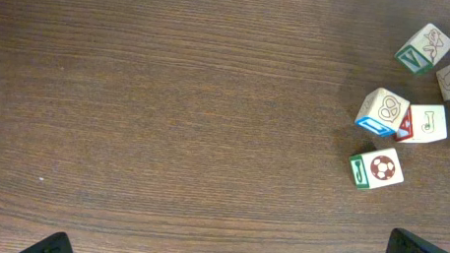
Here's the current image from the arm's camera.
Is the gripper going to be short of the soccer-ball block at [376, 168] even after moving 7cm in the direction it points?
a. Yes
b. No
a. Yes
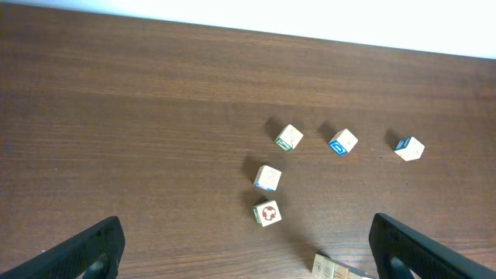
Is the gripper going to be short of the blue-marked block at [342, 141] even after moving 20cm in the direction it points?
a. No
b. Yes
b. Yes
